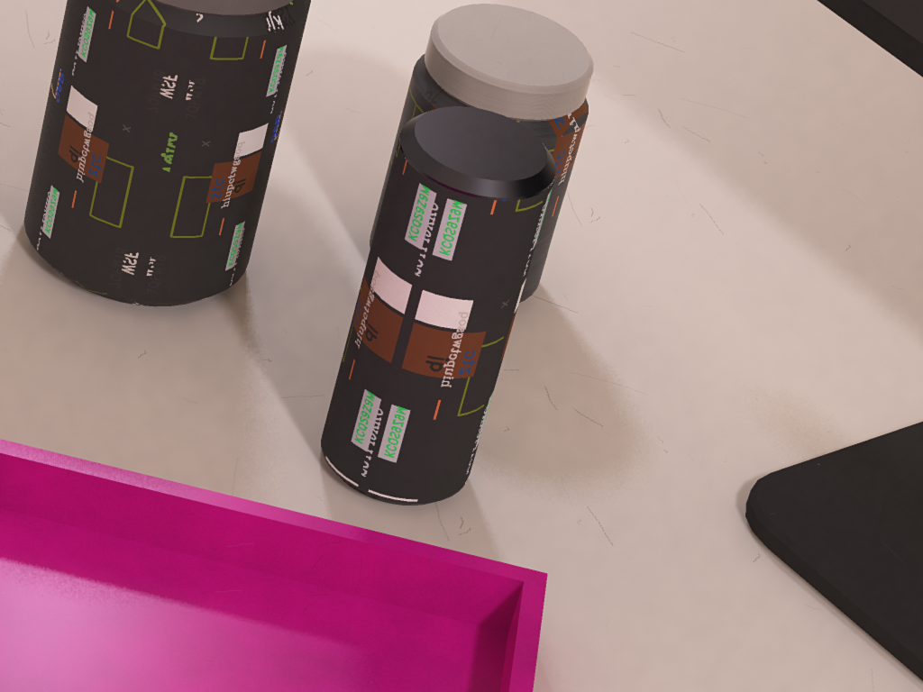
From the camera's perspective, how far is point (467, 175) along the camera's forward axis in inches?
48.15

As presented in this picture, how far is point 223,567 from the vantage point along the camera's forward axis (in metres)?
1.240

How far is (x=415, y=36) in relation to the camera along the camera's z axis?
61.90 inches

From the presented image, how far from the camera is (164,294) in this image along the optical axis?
4.437 ft

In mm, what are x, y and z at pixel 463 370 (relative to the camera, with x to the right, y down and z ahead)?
(1, 8, 1263)

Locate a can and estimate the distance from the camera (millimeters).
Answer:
(436, 304), 1246 millimeters

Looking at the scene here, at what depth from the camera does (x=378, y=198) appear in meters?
1.459

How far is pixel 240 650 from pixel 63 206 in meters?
0.213

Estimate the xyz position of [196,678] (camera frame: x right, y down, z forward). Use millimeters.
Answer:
(-84, 105, 1189)

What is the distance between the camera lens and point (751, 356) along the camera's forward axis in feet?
4.682

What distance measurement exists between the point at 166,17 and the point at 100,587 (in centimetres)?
20.5

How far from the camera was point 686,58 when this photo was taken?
1611mm

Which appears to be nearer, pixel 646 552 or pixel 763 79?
pixel 646 552

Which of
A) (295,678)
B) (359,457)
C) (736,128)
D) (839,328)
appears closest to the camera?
(295,678)

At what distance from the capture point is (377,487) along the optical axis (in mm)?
1288

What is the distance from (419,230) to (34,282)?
186mm

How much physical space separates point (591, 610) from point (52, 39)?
37.4 cm

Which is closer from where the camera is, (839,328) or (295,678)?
(295,678)
